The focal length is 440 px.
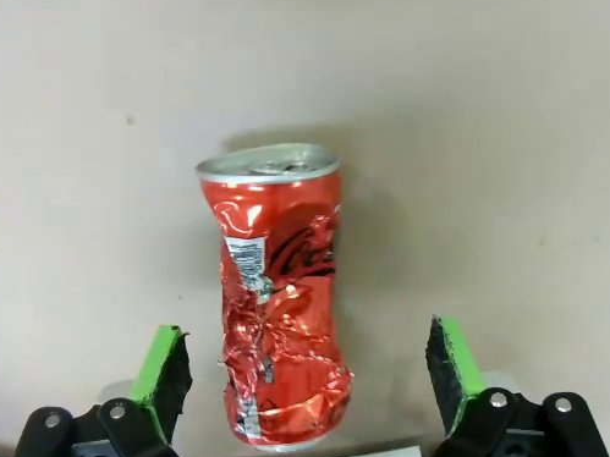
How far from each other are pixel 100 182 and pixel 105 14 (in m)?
0.077

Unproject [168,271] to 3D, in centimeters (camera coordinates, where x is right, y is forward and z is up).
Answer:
(-6.5, 20.3, -2.1)

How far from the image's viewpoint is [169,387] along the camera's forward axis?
11.4 cm

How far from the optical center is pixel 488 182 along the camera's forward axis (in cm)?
18.4

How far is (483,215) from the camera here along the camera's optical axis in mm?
189

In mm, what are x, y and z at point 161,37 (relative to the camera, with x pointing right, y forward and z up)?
(-60, 167, 80)

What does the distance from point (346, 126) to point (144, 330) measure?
14.3 centimetres

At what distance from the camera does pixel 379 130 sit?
0.585ft

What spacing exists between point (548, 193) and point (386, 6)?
112 mm

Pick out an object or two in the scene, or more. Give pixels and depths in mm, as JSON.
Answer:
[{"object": "red can", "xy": [274, 296], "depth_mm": 162}]

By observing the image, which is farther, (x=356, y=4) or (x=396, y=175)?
(x=396, y=175)

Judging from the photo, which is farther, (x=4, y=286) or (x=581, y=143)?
(x=4, y=286)

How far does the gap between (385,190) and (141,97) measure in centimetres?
11.3

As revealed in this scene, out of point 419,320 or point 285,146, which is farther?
point 419,320

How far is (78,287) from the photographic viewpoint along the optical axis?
20.8 centimetres

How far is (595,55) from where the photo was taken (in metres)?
0.163

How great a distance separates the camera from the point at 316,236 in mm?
160

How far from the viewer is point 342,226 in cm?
19.2
